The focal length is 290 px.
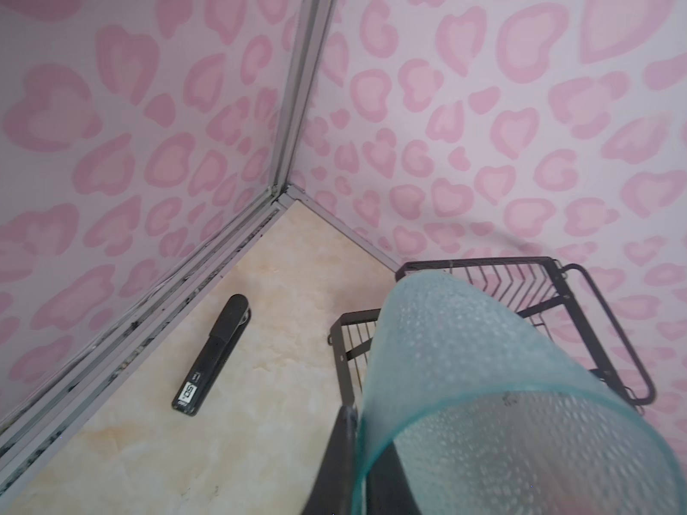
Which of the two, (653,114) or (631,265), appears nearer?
(653,114)

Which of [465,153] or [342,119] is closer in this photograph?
[465,153]

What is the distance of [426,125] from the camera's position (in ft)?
1.400

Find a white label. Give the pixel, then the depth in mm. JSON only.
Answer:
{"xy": [188, 392], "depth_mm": 364}

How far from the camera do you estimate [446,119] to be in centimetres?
40.7

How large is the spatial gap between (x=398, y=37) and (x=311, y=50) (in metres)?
0.127

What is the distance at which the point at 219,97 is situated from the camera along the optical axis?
357 mm

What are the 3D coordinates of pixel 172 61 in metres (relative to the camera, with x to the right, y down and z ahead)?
(-0.157, -0.169, 0.274)

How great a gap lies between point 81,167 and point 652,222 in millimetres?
652

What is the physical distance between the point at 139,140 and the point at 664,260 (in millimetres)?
675

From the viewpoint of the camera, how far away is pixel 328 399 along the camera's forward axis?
1.473 ft

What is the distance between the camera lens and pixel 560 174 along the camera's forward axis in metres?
0.381

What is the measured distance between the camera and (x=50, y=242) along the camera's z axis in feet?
0.921

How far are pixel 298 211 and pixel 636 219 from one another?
54.0cm

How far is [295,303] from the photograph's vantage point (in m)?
0.500

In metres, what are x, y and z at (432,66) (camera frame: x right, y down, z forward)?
(0.118, -0.237, 0.375)

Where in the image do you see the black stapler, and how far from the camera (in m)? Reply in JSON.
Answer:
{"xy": [214, 354], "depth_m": 0.382}

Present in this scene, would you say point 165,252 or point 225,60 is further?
point 165,252

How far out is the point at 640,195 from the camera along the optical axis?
353mm
